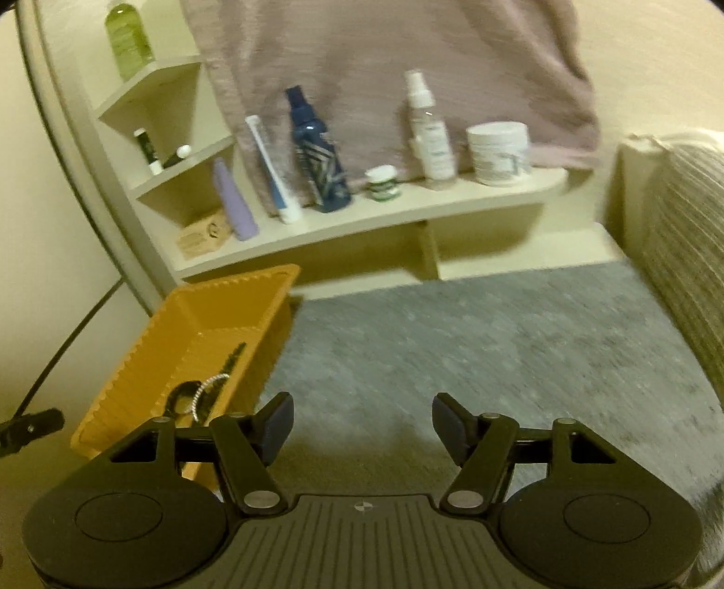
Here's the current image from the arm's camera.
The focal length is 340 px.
* **viewer distance to the surface at (434, 544) (cm):** 4.2
* **the pale shelf located at (364, 218) depth (cm):** 36.1
* **depth difference (the surface at (111, 108) farther than the surface at (161, 565)) (cm):** 26.3
* **range to the surface at (340, 484) (cm):** 23.5
* **which nearer the surface at (403, 412) or the surface at (479, 238):** surface at (403, 412)
* **distance between the surface at (434, 544) and the pale shelf located at (364, 218) (cm):** 34.0
* **Distance (the surface at (479, 238), the surface at (161, 565)) (cm):** 47.3
